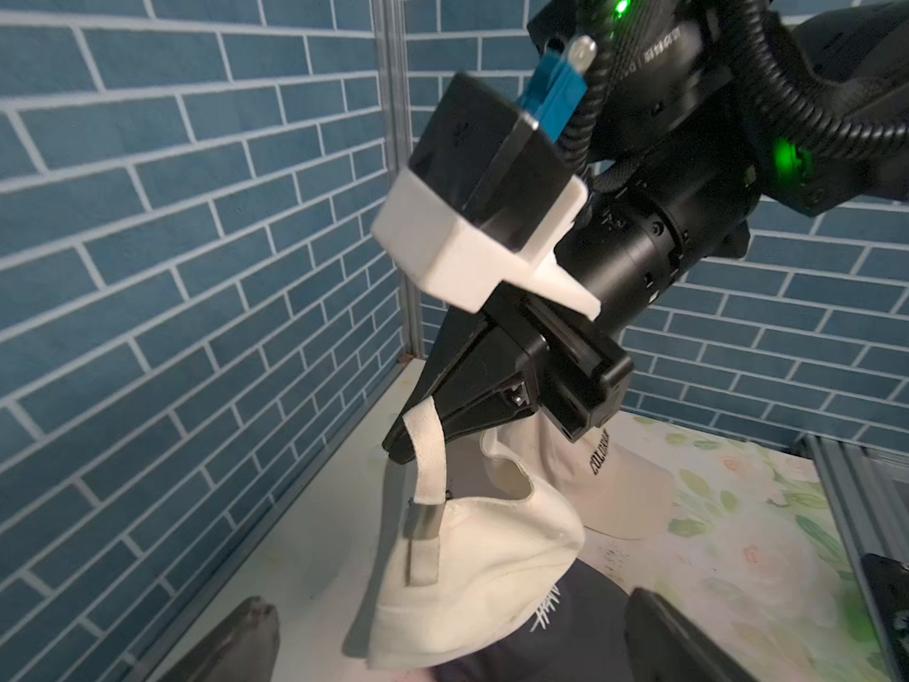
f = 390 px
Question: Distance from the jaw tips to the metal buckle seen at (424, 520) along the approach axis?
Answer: 0.068 m.

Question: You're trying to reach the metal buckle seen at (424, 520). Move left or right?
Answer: Left.

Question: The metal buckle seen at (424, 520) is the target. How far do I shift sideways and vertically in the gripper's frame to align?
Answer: 0.011 m to the left, 0.045 m down.

